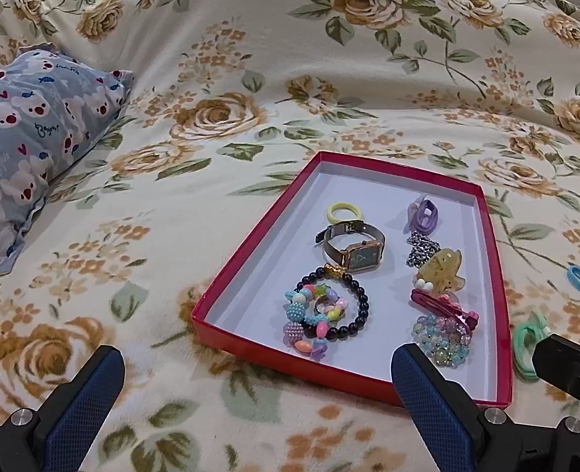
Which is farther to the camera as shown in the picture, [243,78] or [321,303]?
[243,78]

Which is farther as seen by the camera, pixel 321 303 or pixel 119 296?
pixel 119 296

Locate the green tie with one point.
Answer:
[526, 350]

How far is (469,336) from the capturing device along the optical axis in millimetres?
206

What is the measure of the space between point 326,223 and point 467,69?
0.55m

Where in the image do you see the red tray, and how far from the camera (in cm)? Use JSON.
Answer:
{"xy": [498, 294], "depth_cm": 22.3}

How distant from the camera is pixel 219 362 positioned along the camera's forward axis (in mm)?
224

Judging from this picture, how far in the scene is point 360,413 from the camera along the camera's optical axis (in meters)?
0.17

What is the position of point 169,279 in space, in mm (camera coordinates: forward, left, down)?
(298, 115, 41)

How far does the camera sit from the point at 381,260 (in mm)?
288

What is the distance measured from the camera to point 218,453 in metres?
0.16

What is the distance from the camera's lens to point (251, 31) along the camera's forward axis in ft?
1.86

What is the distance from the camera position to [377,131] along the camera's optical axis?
536 millimetres

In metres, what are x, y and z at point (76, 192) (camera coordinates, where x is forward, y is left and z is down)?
(0.475, 0.366, -0.080)

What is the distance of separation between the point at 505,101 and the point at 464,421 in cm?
74.6

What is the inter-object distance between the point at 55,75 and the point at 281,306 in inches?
24.41

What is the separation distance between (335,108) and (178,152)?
1.033 feet

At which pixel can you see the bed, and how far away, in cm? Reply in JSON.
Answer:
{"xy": [200, 50], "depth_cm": 58.5}

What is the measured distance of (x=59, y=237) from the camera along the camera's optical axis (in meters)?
0.38

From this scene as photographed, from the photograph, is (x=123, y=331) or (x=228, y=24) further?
(x=228, y=24)
